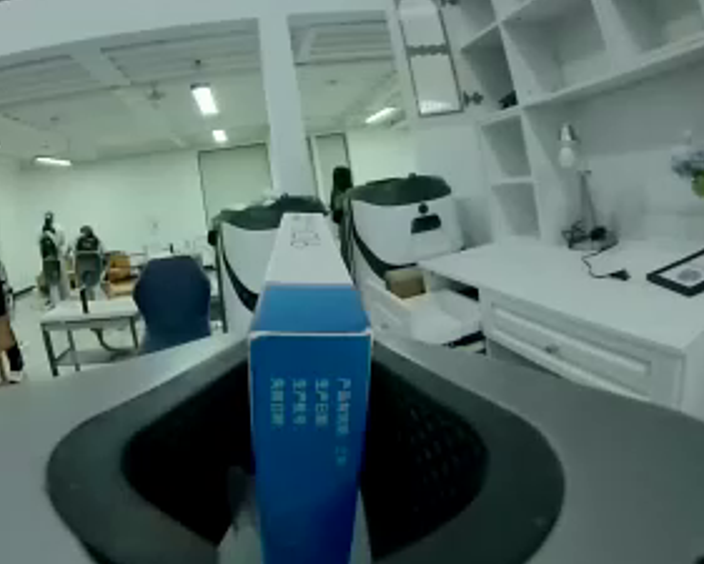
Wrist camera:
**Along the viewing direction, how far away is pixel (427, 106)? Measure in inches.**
Its depth is about 52.2 inches.

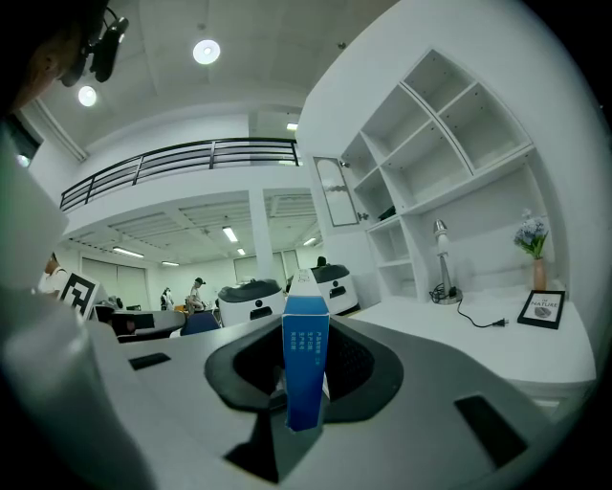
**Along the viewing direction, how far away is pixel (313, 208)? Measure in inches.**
Its depth is about 139.9 inches.

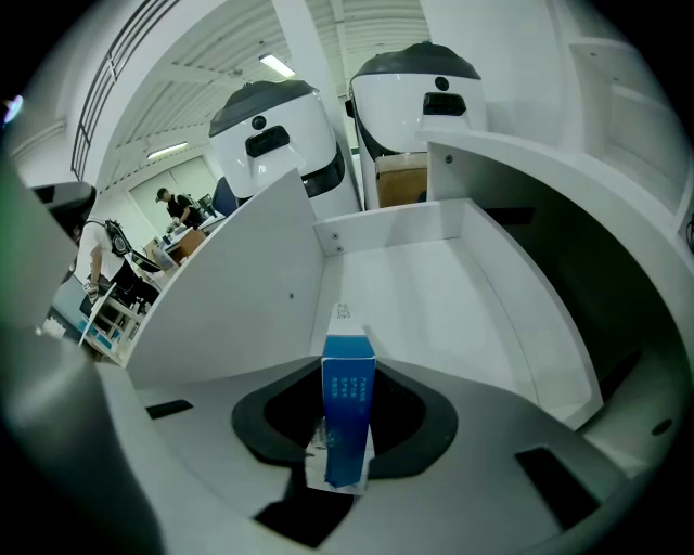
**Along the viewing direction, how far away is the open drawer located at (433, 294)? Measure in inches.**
Its depth is about 9.0 inches.

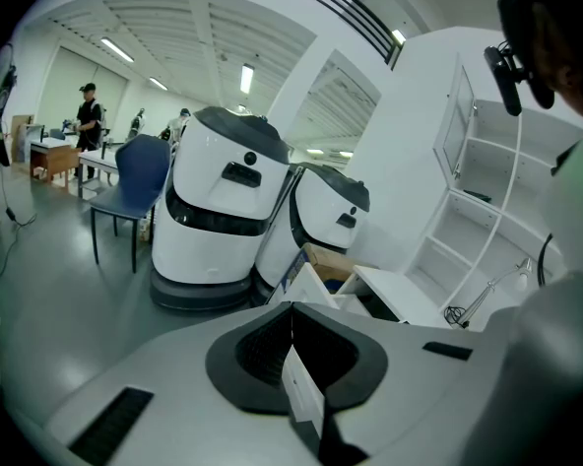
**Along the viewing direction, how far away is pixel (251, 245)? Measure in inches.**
Its depth is about 30.3 inches.

